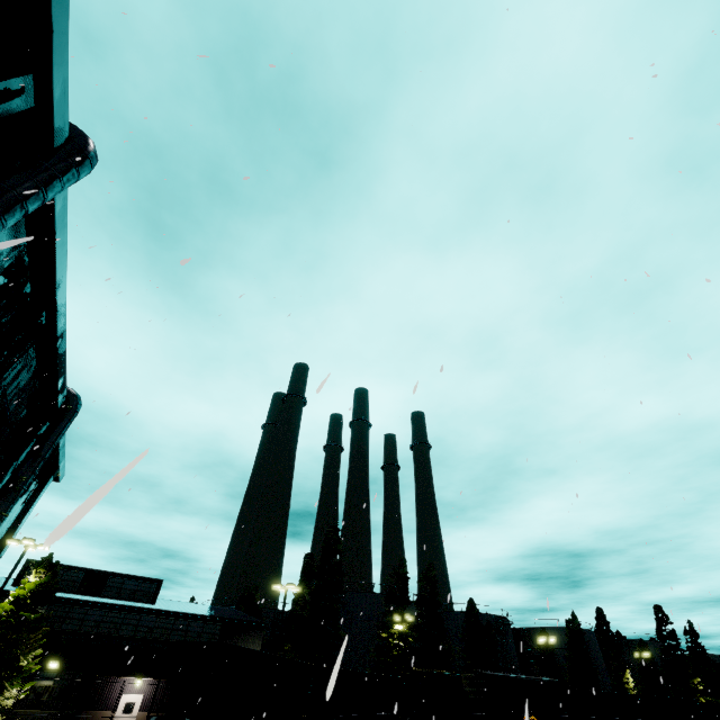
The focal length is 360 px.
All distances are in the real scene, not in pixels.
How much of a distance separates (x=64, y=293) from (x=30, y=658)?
80.3ft

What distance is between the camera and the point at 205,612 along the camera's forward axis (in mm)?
33469

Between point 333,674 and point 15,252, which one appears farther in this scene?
point 15,252

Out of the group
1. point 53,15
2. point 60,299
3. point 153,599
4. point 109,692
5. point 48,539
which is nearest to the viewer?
point 48,539

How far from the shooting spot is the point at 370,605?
1853 inches

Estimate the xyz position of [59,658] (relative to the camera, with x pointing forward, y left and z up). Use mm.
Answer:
(25922, 21669, -21507)

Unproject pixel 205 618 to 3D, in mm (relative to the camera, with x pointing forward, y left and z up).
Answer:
(31547, 13555, -22625)

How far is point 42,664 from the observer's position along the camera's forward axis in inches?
999

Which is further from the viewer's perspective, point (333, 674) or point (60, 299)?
point (60, 299)

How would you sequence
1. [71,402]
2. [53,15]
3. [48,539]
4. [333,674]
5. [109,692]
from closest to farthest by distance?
[48,539] < [333,674] < [53,15] < [71,402] < [109,692]

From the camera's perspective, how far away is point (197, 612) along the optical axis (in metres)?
32.4

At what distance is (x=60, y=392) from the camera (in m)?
21.2

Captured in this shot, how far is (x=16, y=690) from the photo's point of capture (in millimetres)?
24250

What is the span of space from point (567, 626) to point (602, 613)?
22.9 metres

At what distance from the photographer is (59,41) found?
32.3ft

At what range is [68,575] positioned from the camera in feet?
101

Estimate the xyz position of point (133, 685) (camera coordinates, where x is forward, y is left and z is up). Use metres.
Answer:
(28.39, 17.88, -25.68)

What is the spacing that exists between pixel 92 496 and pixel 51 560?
35870 millimetres

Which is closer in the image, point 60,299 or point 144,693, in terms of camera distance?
point 60,299

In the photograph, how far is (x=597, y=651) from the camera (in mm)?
64375

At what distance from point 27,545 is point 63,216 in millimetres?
24726

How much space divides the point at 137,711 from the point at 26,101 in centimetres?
3939

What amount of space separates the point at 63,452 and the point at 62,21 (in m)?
27.9
